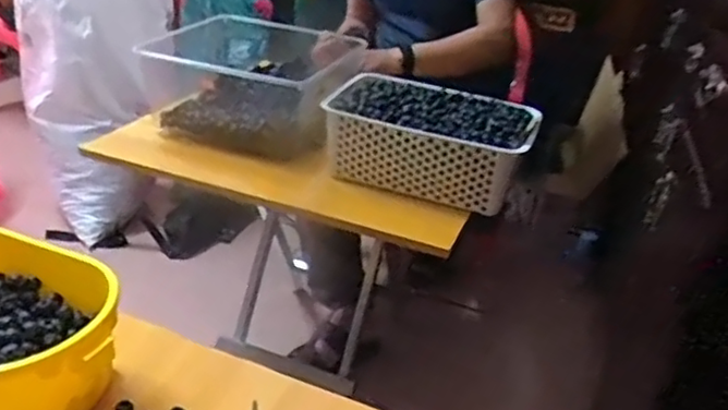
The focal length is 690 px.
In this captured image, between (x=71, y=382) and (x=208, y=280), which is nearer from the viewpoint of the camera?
(x=71, y=382)

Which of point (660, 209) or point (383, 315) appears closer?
point (660, 209)

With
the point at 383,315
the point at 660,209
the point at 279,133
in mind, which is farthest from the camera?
the point at 383,315

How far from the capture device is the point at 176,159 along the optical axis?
114.3 cm

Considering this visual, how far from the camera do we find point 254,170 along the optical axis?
110.7 cm

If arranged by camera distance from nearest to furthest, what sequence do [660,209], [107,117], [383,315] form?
[660,209] < [383,315] < [107,117]

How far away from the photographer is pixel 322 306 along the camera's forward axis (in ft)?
5.109

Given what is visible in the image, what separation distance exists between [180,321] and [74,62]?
0.694m

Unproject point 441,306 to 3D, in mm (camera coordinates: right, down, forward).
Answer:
(171, 224, 1519)

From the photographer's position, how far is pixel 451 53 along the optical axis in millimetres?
1619

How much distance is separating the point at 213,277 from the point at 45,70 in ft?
2.149

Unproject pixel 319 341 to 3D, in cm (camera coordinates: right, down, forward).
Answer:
(-8.7, 27.0, 136.5)

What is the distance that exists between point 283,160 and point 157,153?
8.40 inches

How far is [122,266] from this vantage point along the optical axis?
1.774 meters

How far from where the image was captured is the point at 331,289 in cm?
155.3

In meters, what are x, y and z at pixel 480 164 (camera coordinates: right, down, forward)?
(0.162, -0.057, 0.968)

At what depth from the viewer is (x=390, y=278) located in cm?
153.0

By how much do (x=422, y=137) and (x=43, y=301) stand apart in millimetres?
536

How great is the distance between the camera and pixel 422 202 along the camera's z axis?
3.367 ft

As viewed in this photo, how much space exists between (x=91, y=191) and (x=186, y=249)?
0.908ft

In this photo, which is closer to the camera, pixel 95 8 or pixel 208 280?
pixel 95 8

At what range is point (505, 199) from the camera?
1014 mm

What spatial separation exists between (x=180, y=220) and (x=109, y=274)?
120.4 centimetres
